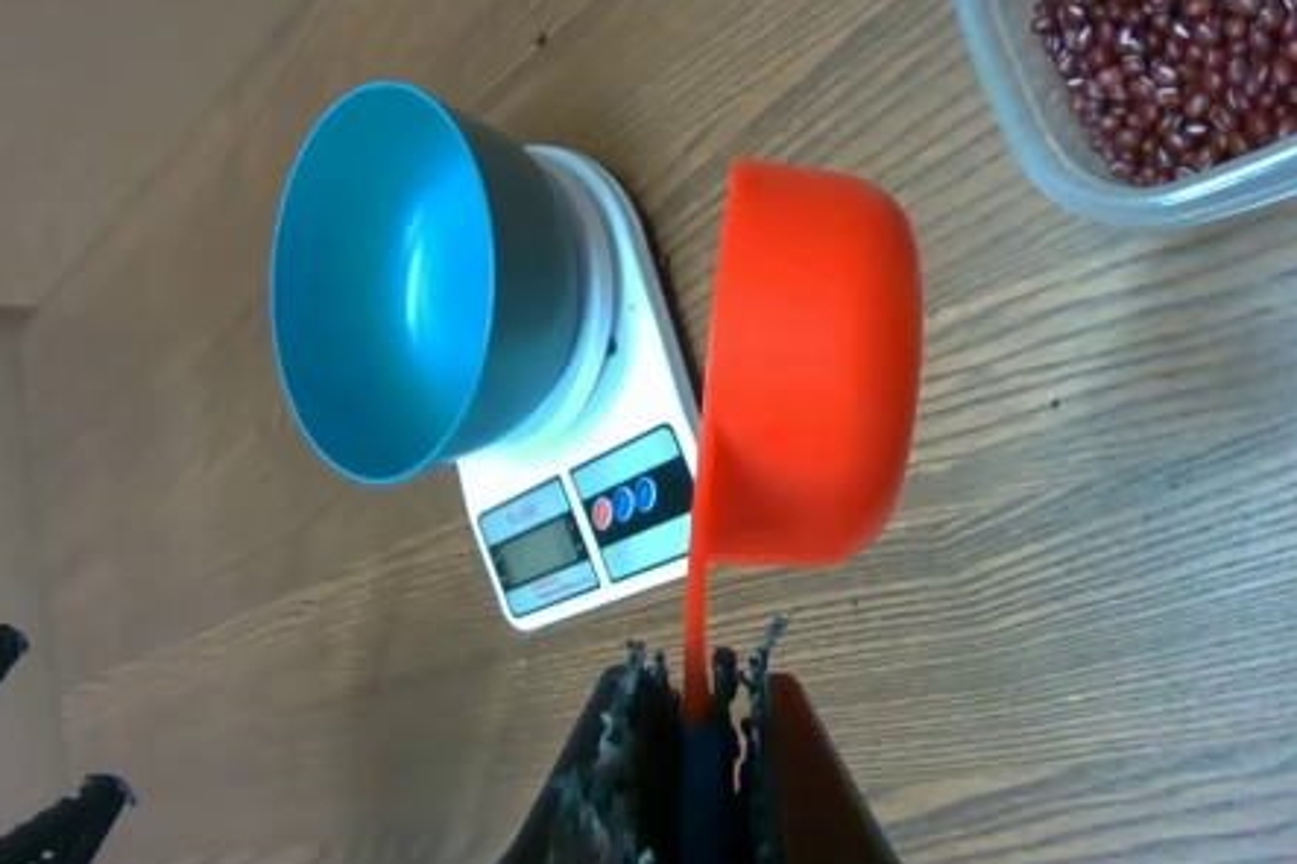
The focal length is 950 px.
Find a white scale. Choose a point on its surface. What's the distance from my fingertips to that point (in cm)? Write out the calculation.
Where the fingertips would meet: pixel (731, 722), depth ~ 9.5 cm
White scale: pixel (581, 484), depth ~ 43.4 cm
Forward = object depth - fingertip depth = 43.4 - 9.5 = 33.9 cm
Right of the fingertips ~ -6.9 cm
Down from the fingertips ~ 1.6 cm
Straight-line distance = sqrt(forward**2 + right**2 + down**2) = sqrt(33.9**2 + (-6.9)**2 + 1.6**2) = 34.6 cm
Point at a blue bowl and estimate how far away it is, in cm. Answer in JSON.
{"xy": [425, 244], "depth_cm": 46.6}
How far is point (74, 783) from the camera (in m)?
0.877
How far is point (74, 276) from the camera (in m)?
0.880
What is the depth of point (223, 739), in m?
0.693
